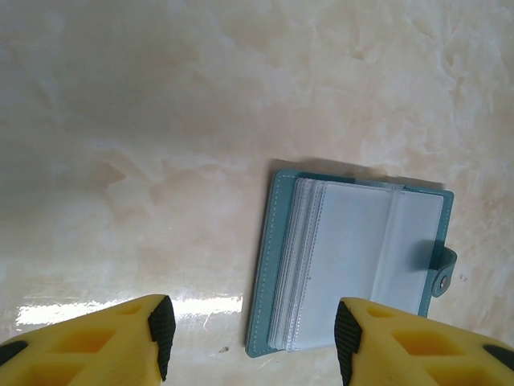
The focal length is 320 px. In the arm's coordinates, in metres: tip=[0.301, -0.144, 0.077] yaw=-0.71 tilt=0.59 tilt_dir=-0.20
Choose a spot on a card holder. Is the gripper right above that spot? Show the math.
Card holder: pixel (353, 265)
Spot straight below the gripper: (184, 247)
Error right in the image ≈ 0.095 m
Error up in the image ≈ -0.022 m
Image right, in the arm's axes = (cos(yaw), sin(yaw)) = (cos(-0.71), sin(-0.71)) = (0.758, -0.652)
Image up, in the arm's axes = (-sin(yaw), cos(yaw)) = (0.652, 0.758)
Move = error right × image right + error up × image up = 0.095 × (0.758, -0.652) + (-0.022) × (0.652, 0.758) = (0.058, -0.079) m
Target = tip + move = (0.301, -0.144) + (0.058, -0.079) = (0.359, -0.223) m
Length of the move = √(0.058² + (-0.079)²) = 0.098 m
Lined up (within 0.02 m)? 0.098 ≥ 0.02, so no
